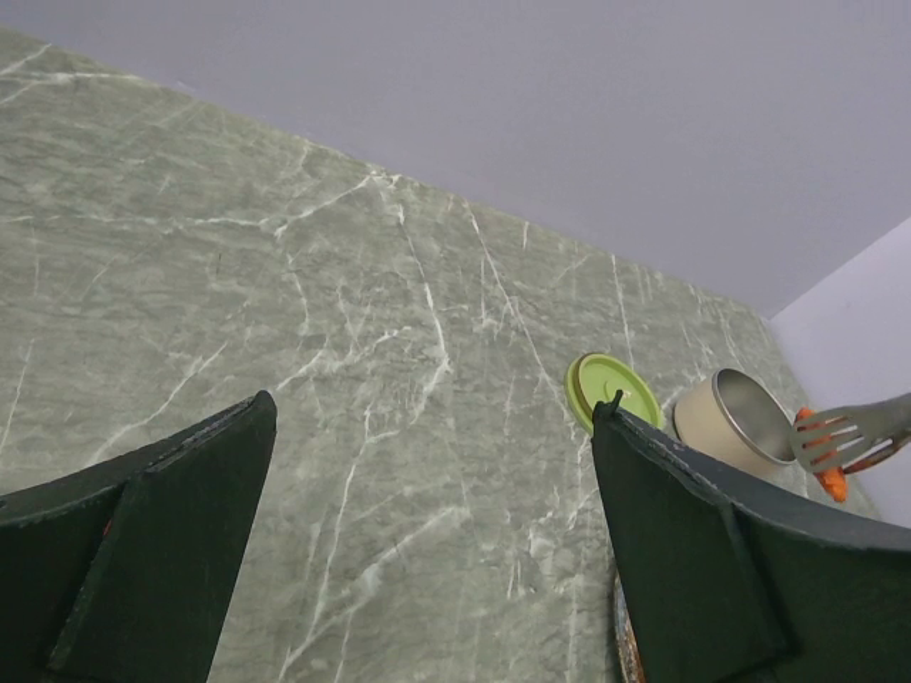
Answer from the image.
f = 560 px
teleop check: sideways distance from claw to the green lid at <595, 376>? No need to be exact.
It's 15 cm right.
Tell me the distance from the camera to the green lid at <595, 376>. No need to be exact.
It's about 57 cm away.
